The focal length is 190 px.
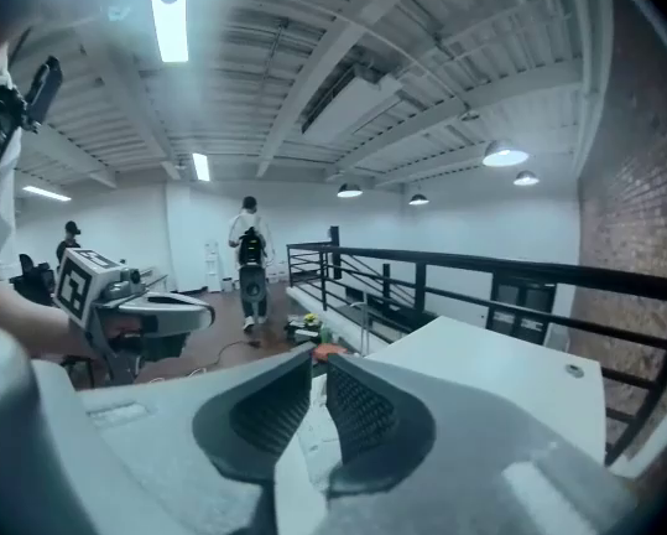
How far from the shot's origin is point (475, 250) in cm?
463.1

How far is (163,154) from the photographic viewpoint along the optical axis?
1.94 m

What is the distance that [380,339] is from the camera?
1.69 m

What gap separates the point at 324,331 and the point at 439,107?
3.38 meters

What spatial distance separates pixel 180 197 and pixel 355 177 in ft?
15.12

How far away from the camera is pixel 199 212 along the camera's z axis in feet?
11.42

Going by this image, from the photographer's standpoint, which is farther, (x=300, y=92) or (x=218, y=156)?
(x=218, y=156)

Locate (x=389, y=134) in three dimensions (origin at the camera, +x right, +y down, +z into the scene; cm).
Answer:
(102.9, -235.8, 284.9)

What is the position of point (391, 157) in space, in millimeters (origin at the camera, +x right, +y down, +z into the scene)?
(1497, -2733, 4199)

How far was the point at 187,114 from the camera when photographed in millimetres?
1665

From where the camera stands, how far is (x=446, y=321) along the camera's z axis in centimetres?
68.8

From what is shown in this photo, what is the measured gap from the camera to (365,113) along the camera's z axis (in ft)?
6.36

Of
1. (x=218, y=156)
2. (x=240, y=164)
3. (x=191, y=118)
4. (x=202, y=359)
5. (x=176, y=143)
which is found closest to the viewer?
(x=202, y=359)

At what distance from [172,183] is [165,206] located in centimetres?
52.0

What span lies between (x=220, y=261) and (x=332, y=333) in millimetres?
3232

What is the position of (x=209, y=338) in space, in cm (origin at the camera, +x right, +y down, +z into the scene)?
(-147.0, 87.3, 190.6)

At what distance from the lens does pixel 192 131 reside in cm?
207.4

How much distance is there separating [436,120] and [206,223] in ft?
15.60

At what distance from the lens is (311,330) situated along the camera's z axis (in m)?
2.04

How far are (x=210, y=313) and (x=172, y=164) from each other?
386.5 cm

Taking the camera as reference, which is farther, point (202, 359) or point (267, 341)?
point (267, 341)

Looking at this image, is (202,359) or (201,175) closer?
(202,359)

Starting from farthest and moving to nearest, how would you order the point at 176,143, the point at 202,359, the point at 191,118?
the point at 176,143, the point at 191,118, the point at 202,359
